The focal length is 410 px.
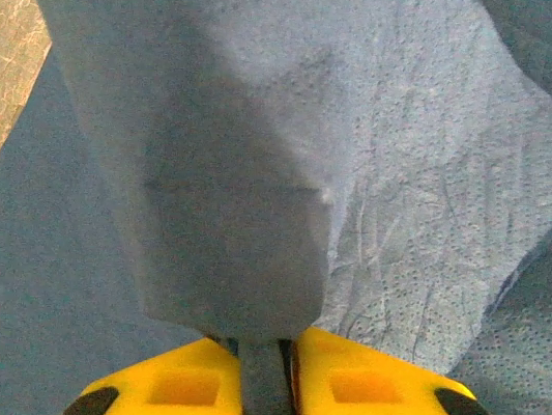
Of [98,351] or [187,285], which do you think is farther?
[98,351]

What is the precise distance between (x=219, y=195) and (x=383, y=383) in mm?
43

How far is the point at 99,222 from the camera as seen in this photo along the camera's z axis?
0.431 ft

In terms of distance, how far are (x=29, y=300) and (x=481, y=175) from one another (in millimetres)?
146

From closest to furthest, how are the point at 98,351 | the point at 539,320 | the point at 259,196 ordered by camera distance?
the point at 259,196 → the point at 539,320 → the point at 98,351

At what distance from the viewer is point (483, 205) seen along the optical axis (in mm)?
110

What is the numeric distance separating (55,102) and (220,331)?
0.107 metres

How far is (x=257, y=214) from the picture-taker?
0.064 metres

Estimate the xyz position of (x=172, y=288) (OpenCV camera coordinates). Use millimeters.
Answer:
(-17, 14, 68)

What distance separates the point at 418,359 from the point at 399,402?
0.055 m

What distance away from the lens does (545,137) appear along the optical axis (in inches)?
4.18

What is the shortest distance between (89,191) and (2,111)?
12.8 centimetres

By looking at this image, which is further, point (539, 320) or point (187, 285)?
point (539, 320)

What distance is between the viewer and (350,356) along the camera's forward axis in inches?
2.99

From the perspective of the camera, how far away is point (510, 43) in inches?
4.26

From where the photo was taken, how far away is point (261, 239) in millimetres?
64

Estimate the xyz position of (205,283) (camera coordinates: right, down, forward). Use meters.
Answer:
(-0.011, 0.012, 0.066)

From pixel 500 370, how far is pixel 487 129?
65 mm

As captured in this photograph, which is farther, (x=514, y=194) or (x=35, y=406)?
(x=35, y=406)

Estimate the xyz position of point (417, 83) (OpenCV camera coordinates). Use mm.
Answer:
(41, -36, 115)

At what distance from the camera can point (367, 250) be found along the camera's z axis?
11.6 centimetres

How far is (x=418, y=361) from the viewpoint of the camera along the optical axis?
0.377 feet

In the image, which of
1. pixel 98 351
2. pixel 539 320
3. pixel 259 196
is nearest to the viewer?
pixel 259 196
